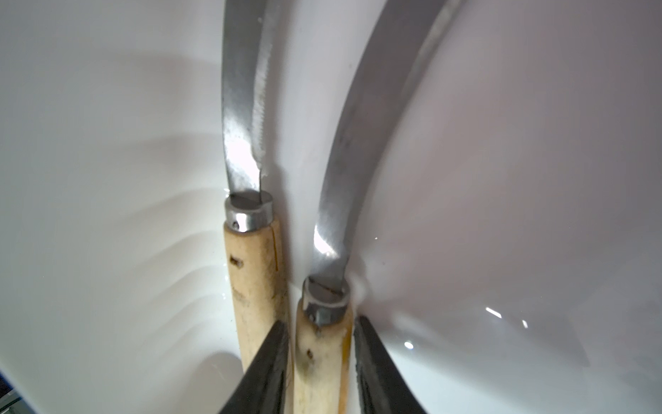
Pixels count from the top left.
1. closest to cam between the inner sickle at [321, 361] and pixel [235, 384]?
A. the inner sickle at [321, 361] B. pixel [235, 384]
A
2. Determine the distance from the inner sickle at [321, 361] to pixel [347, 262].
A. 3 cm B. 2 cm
A
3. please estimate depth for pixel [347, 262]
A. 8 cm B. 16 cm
A
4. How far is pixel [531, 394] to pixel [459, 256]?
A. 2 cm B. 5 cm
B
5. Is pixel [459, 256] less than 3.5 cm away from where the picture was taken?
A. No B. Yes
A
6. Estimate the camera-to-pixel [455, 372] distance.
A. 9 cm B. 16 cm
A
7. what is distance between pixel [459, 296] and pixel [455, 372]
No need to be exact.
3 cm
